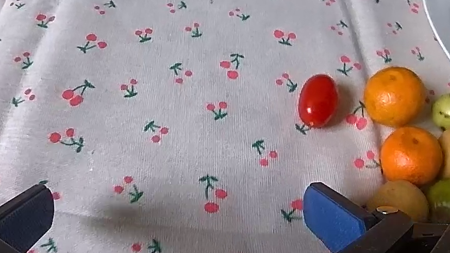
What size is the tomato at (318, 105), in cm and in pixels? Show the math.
Real span ~ 2.8 cm
Edges: (318, 74), (318, 128)
Span in pixels = 128 - 74 = 54 px
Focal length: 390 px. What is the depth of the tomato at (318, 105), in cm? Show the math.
Depth = focal length * real span / span in pixels = 390 * 2.8 / 54 = 20.2 cm
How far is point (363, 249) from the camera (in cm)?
7.4
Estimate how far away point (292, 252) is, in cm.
15.4
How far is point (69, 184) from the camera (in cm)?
17.3
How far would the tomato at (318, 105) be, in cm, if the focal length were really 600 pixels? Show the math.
Depth = focal length * real span / span in pixels = 600 * 2.8 / 54 = 31.1 cm
